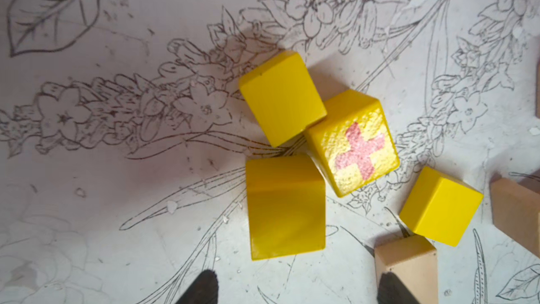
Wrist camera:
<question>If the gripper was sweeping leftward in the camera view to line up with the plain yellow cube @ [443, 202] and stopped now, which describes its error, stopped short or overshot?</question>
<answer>Overshot</answer>
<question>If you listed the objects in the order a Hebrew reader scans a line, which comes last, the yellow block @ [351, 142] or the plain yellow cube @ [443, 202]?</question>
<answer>The yellow block</answer>
